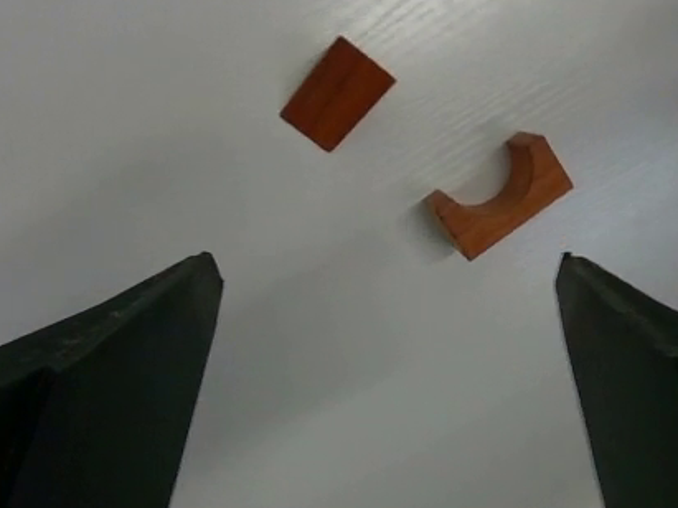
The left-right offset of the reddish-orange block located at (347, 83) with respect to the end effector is 2.0 cm left.
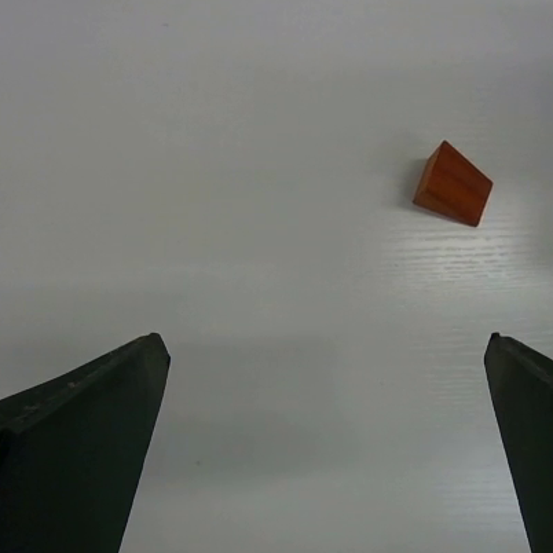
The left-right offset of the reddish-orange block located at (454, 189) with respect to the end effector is 6.7 cm right.
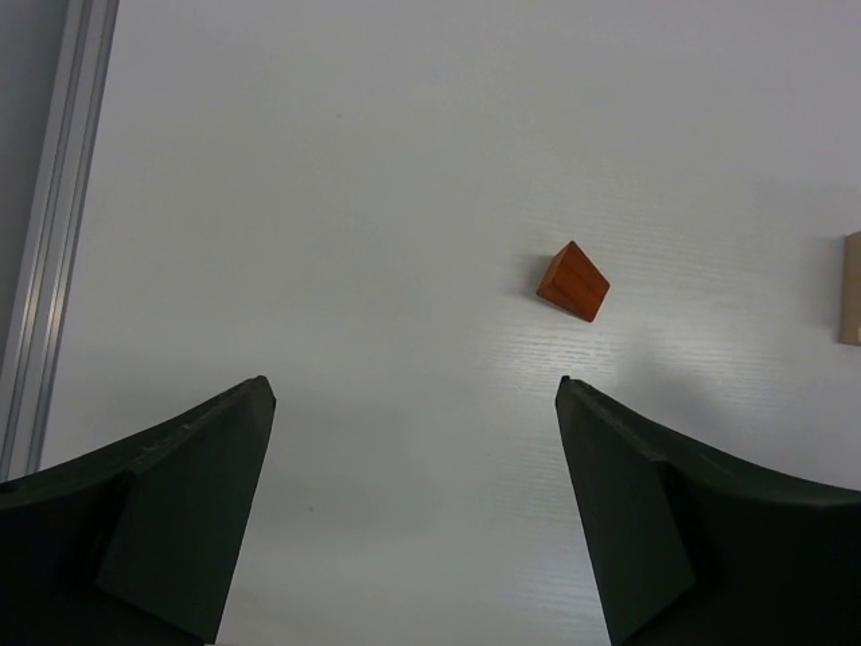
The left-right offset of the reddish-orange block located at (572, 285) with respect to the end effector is 9.1 cm right.
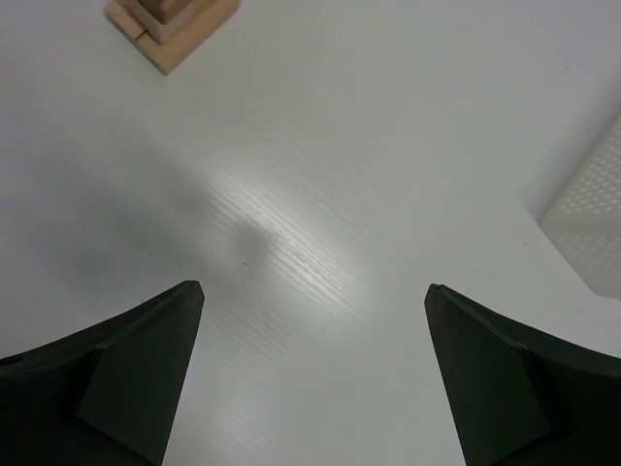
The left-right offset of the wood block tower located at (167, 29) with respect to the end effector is 9.1 cm left.
